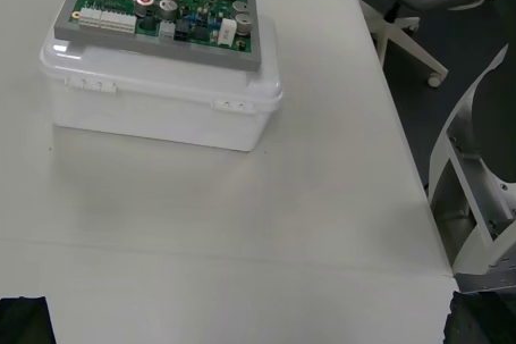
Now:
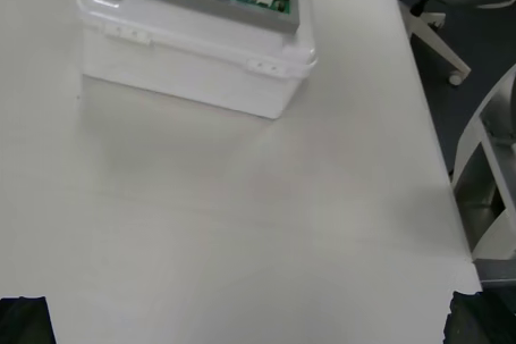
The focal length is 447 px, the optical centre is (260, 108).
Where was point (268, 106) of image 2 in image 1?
[240, 140]
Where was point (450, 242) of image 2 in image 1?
[430, 258]
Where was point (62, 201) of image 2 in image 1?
[39, 258]
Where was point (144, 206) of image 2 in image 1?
[122, 254]
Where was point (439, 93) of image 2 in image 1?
[419, 96]
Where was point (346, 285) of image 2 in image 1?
[328, 314]
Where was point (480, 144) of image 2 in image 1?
[449, 161]
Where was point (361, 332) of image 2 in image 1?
out of view
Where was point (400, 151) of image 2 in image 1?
[376, 171]
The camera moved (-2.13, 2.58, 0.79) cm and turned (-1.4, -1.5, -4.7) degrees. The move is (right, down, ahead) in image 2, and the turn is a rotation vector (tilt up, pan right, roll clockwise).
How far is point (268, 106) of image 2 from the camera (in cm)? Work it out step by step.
In image 1: (240, 140)
Lens distortion: small
Corrected for the turn = (240, 140) rotated by (1.4, 1.5, 4.7) degrees = (250, 128)
Disparity in y = 128 − 106 = 22 px
Pixels from centre = 128 − 108 = 20 px
Depth = (focal length × move down − pixels from centre × move ahead) ÷ disparity = (447 × 2.58 − 20 × 0.79) ÷ 22 = (1153.26 − 15.8) ÷ 22 = 1137.46 ÷ 22 = 51.7 cm
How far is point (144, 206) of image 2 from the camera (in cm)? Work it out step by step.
In image 1: (122, 254)
Lens distortion: small
Corrected for the turn = (122, 254) rotated by (1.4, 1.5, 4.7) degrees = (125, 230)
Disparity in y = 230 − 206 = 24 px
Pixels from centre = 230 − 108 = 122 px
Depth = (focal length × move down − pixels from centre × move ahead) ÷ disparity = (447 × 2.58 − 122 × 0.79) ÷ 24 = (1153.26 − 96.38) ÷ 24 = 1056.88 ÷ 24 = 44.0 cm
